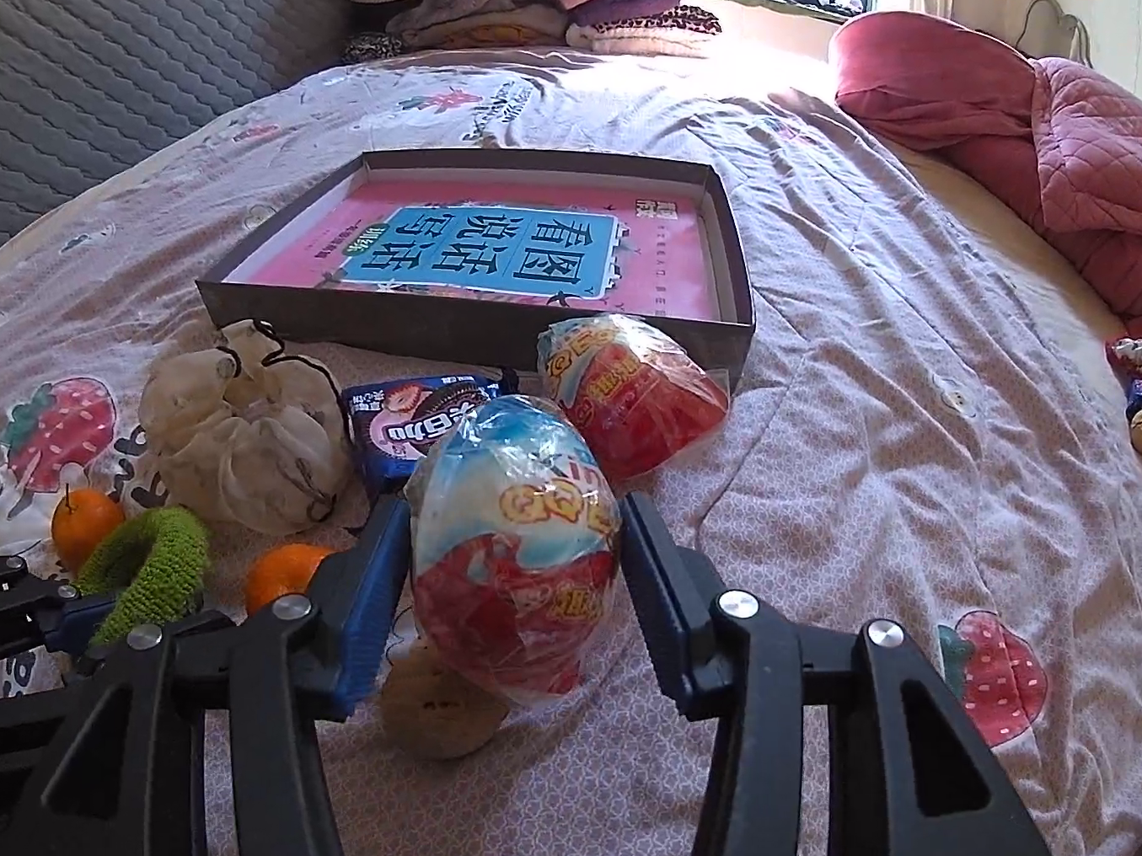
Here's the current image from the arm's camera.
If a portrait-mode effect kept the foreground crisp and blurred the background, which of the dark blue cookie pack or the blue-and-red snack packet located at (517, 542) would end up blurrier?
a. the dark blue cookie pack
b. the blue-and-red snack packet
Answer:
a.
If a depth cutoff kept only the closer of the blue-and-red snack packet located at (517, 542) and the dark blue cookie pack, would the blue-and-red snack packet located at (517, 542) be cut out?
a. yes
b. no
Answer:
b.
